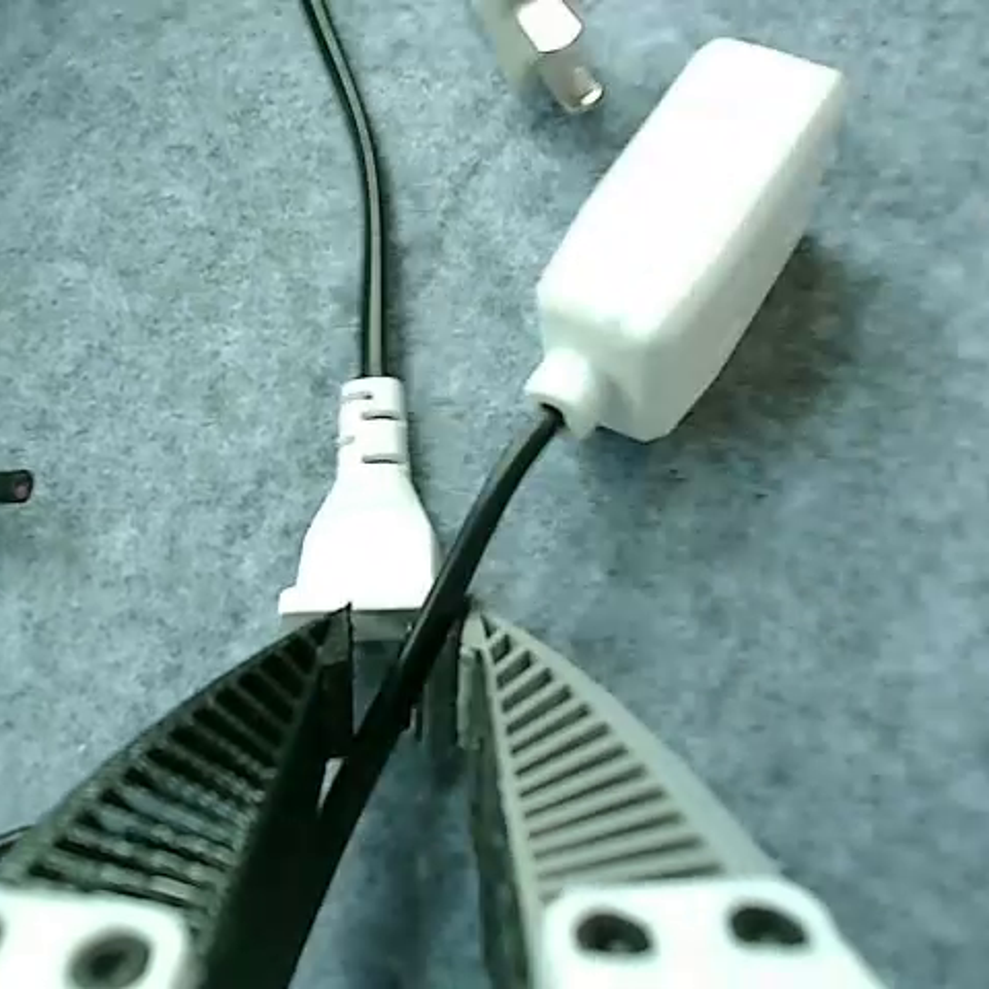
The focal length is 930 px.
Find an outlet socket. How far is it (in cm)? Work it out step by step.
Pixel: (687, 225)
Opposite edges: (567, 427), (793, 55)
Size in pixels = sqrt((793 - 567)^2 + (427 - 55)^2) = 435 px
Actual size: about 5.4 cm
Depth = focal length * actual size / size in pixels = 930 * 5.4 / 435 = 11.5 cm
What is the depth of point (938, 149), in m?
0.14
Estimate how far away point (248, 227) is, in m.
0.16
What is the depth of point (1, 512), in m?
0.15
